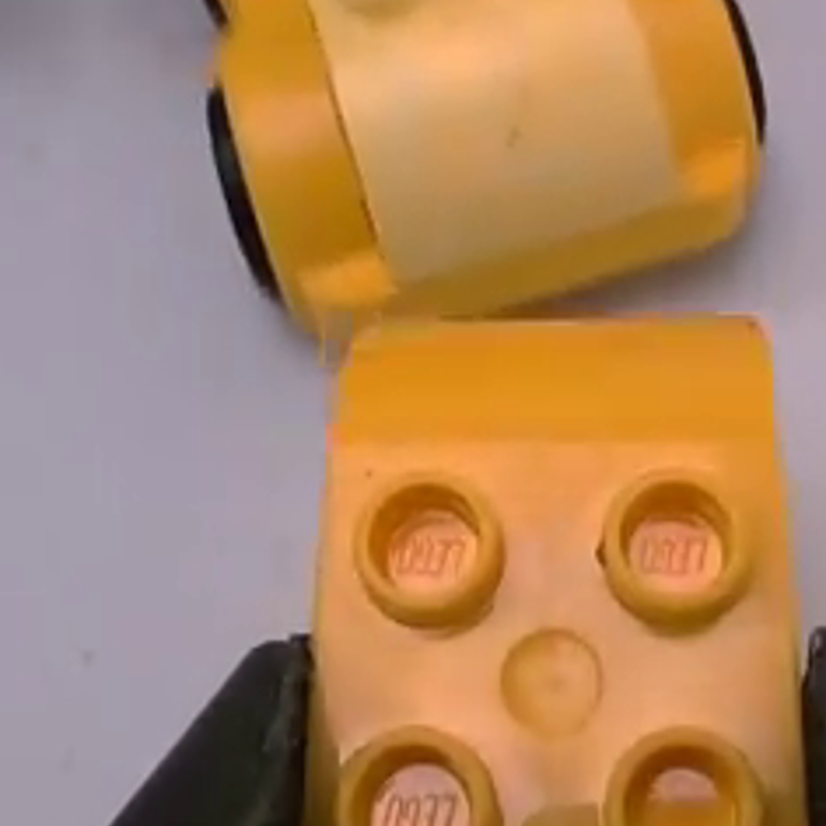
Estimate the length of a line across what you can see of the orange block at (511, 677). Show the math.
Physical size ≈ 3.1 cm
Opposite edges: (313, 677), (799, 677)
Size in the image = 799 − 313 = 486 px
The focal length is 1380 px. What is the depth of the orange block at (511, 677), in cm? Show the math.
Depth = focal length × physical size ÷ size in the image = 1380 × 3.1 ÷ 486 = 8.8 cm
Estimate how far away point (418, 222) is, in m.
0.138
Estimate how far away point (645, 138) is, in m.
0.142
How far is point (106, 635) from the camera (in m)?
0.144
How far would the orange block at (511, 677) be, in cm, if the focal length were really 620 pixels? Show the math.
Depth = focal length × physical size ÷ size in the image = 620 × 3.1 ÷ 486 = 4.0 cm
